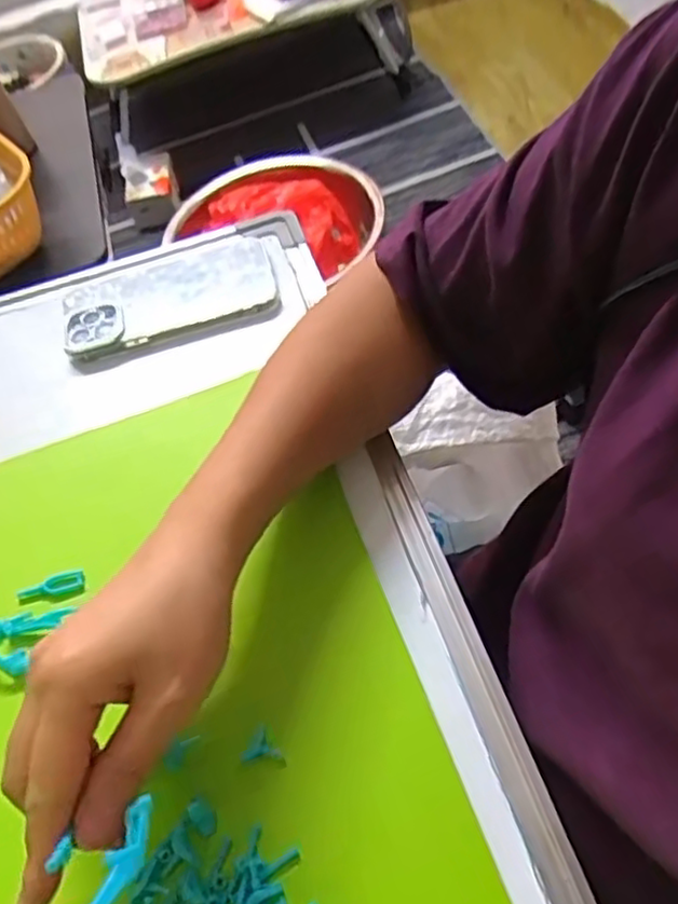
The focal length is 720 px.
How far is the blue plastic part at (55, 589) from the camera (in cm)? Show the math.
Edge pixels: (18, 601), (85, 578)
True size parallel to the image plane: about 4.1 cm
Apparent size = sqrt((85 - 18)^2 + (601 - 578)^2) = 71 px
Distance from the camera = focal length * true size / apparent size = 720 * 4.1 / 71 = 41.6 cm
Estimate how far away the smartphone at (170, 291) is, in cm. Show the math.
Edge pixels: (65, 329), (272, 266)
True size parallel to the image plane: about 17.0 cm
Apparent size = sqrt((272 - 65)^2 + (329 - 266)^2) = 216 px
Distance from the camera = focal length * true size / apparent size = 720 * 17.0 / 216 = 56.7 cm
